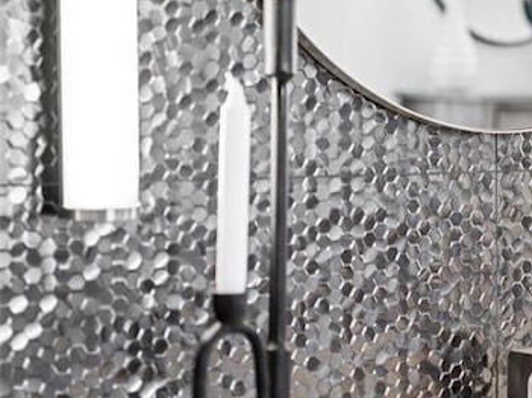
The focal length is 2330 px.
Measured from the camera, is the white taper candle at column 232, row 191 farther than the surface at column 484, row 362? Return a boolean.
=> false
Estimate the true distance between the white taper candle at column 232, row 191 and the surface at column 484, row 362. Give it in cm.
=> 51.4 cm
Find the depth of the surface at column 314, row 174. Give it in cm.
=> 234.6 cm
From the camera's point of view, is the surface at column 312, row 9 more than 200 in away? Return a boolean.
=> false
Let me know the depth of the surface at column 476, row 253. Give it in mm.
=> 2473 mm
